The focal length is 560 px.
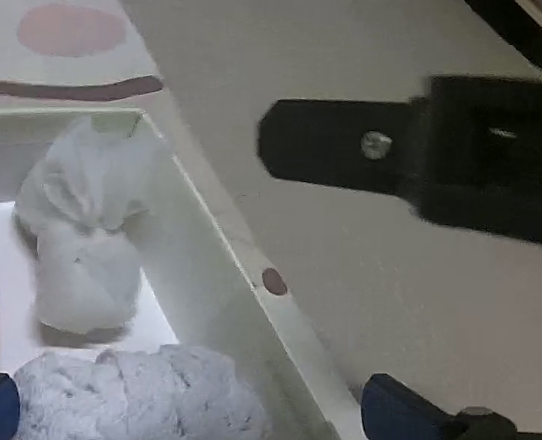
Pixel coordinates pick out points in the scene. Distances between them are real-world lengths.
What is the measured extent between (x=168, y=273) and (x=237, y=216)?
5.6cm

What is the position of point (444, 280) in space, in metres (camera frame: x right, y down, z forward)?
(0.120, 0.040, 0.374)

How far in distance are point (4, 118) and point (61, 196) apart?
37 mm

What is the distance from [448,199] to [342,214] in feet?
0.957

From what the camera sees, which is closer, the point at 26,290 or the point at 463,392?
the point at 26,290

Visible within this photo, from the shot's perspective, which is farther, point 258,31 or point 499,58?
point 499,58

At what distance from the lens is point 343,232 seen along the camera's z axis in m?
0.349

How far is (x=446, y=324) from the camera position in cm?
34.5

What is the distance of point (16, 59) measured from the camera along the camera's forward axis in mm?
277

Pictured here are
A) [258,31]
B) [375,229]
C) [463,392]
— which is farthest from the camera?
[258,31]

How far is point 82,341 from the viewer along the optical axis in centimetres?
19.7

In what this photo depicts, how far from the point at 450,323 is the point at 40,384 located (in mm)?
275

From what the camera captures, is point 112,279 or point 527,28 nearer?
point 112,279

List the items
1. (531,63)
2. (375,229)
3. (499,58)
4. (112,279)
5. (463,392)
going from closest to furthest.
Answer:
(112,279) → (463,392) → (375,229) → (499,58) → (531,63)

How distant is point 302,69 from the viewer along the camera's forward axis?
1.515 feet

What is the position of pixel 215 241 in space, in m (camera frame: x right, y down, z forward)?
(-0.020, 0.008, 0.206)

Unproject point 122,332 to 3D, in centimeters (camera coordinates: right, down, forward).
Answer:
(-5.7, 4.4, 21.0)

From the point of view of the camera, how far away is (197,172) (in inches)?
10.71

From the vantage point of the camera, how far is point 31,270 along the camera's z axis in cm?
20.3

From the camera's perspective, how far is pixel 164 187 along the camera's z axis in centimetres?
22.3

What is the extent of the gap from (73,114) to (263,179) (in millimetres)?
153

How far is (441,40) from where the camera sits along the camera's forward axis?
0.745m

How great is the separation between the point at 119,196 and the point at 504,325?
0.301m
